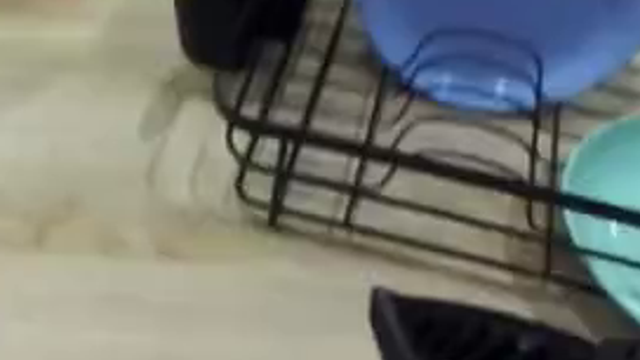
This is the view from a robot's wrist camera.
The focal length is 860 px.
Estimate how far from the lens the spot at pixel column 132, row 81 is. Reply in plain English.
About 0.566 m.
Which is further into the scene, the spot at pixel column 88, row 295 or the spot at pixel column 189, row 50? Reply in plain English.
The spot at pixel column 189, row 50, by depth.
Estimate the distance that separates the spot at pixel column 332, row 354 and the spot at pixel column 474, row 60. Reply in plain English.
Looks like 0.230 m.
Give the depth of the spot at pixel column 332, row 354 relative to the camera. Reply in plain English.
0.455 m or so.
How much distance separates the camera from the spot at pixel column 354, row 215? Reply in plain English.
About 0.519 m from the camera.
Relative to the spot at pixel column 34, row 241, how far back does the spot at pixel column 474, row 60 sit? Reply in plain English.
Estimated 0.116 m.
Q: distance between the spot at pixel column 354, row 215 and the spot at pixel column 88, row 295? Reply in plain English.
Best guess: 0.164 m.
